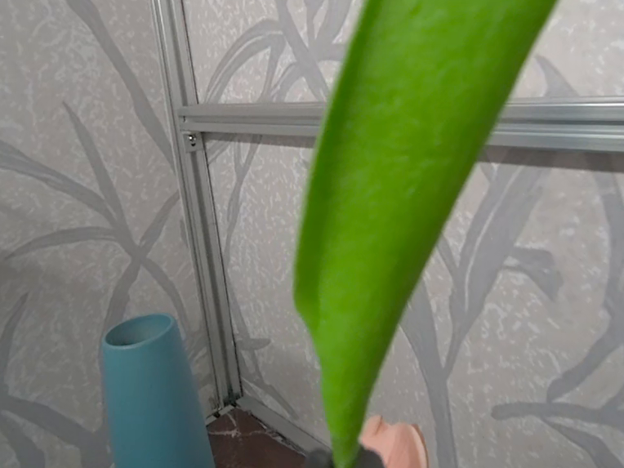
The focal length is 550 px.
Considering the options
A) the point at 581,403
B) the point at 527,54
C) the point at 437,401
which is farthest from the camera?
the point at 437,401

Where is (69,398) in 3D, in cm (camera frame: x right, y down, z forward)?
(-30.9, 19.1, 75.4)

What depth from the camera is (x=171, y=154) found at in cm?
78.5

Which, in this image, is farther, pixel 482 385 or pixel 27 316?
pixel 27 316

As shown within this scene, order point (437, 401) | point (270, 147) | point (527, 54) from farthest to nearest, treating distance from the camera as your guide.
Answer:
point (270, 147) > point (437, 401) > point (527, 54)

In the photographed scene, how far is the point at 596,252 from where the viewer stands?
0.402 meters

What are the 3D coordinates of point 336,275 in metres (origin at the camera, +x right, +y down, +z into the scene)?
(0.004, 0.005, 0.083)

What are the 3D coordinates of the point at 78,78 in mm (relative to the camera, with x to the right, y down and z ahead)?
(-293, -187, 690)

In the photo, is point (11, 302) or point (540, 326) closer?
point (540, 326)

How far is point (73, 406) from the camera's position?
75.9 cm

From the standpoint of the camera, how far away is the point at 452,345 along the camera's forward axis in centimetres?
53.7

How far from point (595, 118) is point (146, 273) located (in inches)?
24.51

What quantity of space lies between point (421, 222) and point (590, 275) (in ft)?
1.276

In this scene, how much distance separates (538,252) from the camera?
438mm

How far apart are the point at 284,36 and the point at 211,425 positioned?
1.632 ft

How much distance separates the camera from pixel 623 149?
0.327m

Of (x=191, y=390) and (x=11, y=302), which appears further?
(x=11, y=302)

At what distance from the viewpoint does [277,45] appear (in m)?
0.607

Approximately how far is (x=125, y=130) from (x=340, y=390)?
714 millimetres

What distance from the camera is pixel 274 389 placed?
81.2 cm

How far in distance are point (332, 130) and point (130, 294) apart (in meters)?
0.754

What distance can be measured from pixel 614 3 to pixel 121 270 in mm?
652

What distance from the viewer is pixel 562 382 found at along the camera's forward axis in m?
0.456
